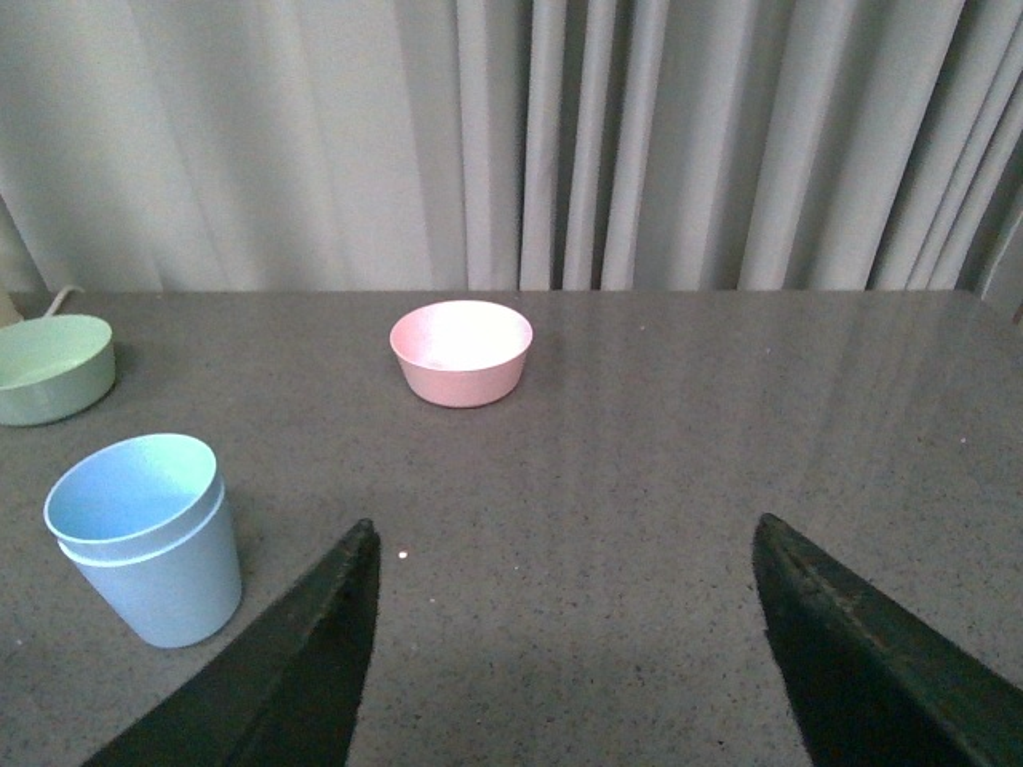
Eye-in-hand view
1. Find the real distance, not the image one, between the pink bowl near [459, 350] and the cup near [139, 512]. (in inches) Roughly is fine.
about 12 in
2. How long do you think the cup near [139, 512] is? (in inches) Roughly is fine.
about 4 in
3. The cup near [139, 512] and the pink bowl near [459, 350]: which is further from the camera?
the pink bowl
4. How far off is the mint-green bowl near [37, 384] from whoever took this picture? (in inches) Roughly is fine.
about 19 in
